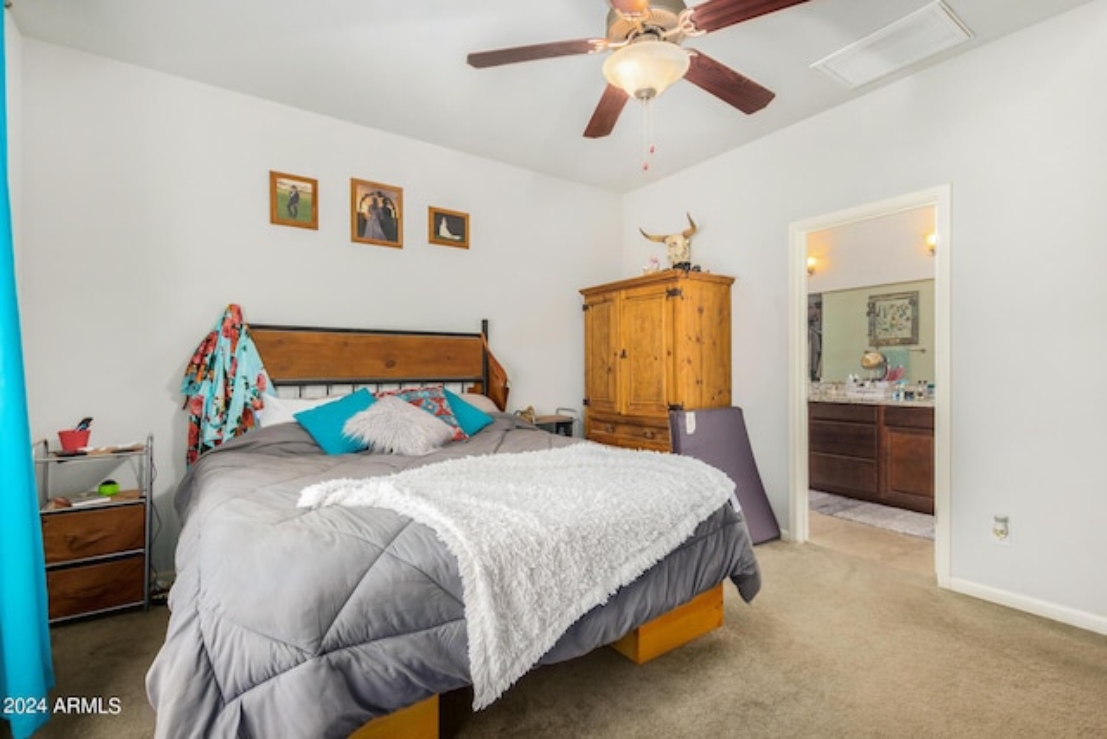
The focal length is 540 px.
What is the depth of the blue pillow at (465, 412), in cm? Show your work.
Endpoints: (444, 392), (492, 422)
Real span ≈ 33.8 cm
Span in pixels = √((492 − 444)² + (422 − 392)²) = 57 px
Depth = focal length × real span ÷ span in pixels = 540 × 33.8 ÷ 57 = 320.2 cm
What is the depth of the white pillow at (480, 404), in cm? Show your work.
Endpoints: (458, 394), (502, 411)
Real span ≈ 32.3 cm
Span in pixels = √((502 − 458)² + (411 − 394)²) = 47 px
Depth = focal length × real span ÷ span in pixels = 540 × 32.3 ÷ 47 = 371.1 cm
